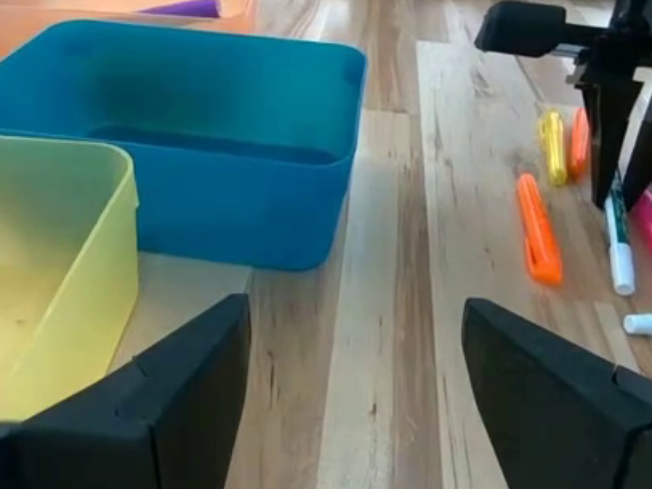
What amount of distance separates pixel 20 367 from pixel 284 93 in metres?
0.23

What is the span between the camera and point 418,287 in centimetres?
25.6

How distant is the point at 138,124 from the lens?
0.34 metres

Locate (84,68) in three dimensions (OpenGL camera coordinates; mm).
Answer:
(-149, 109, -314)

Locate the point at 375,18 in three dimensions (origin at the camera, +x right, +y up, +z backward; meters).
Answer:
(0.051, 0.233, -0.529)

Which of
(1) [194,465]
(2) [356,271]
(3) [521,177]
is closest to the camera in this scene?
(1) [194,465]

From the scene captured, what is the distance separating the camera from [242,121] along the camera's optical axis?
13.15 inches

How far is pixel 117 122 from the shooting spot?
34.2cm

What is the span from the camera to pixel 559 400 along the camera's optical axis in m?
0.07

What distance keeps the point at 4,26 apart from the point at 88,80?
7.3cm

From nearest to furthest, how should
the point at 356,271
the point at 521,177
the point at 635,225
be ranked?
the point at 356,271 < the point at 635,225 < the point at 521,177

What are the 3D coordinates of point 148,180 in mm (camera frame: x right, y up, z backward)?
(-77, 28, -224)

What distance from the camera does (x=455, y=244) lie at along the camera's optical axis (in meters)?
0.28

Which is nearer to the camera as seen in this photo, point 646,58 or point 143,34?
point 646,58

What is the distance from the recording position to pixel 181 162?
8.46 inches

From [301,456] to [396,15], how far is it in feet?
1.57

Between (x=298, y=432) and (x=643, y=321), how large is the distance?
0.17 metres

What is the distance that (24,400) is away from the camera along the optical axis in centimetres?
14.4

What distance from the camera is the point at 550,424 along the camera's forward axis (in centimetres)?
7.7

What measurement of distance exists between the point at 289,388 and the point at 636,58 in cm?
24.7

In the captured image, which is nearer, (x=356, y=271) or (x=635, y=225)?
(x=356, y=271)

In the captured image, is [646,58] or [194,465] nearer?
[194,465]

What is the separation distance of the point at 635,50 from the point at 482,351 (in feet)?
0.83
